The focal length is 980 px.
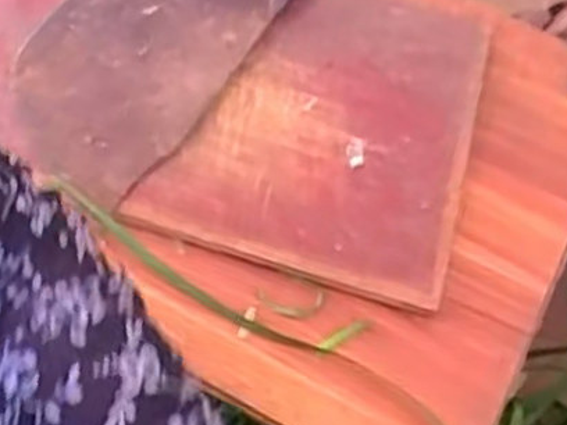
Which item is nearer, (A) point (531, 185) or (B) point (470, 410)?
(B) point (470, 410)

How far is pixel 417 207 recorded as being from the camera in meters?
0.696

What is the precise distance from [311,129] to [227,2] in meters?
0.126

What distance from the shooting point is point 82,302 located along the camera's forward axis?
1.041 feet

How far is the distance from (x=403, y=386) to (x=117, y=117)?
10.57 inches

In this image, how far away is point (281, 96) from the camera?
0.733 m

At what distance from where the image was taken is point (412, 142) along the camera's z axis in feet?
2.387

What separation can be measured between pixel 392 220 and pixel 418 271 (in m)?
0.040

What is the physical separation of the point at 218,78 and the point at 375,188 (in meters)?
0.140

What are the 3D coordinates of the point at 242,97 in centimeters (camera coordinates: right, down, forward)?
(-3.0, -8.5, 72.2)

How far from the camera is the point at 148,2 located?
0.743m

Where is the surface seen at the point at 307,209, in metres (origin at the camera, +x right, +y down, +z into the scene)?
(0.016, -0.003, 0.676)

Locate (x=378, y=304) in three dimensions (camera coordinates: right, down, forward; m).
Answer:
(0.061, 0.060, 0.660)

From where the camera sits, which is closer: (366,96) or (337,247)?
(337,247)

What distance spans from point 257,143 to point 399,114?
0.374 feet

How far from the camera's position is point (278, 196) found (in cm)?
68.1

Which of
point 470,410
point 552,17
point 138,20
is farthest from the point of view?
point 552,17

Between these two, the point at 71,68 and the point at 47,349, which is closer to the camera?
the point at 47,349

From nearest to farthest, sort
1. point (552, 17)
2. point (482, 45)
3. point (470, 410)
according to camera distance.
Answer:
point (470, 410)
point (482, 45)
point (552, 17)

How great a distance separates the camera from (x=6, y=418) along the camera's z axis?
0.304m

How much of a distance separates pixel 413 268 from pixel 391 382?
0.264ft

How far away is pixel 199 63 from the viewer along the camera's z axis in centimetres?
72.9

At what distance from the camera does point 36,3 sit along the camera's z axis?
0.737 meters
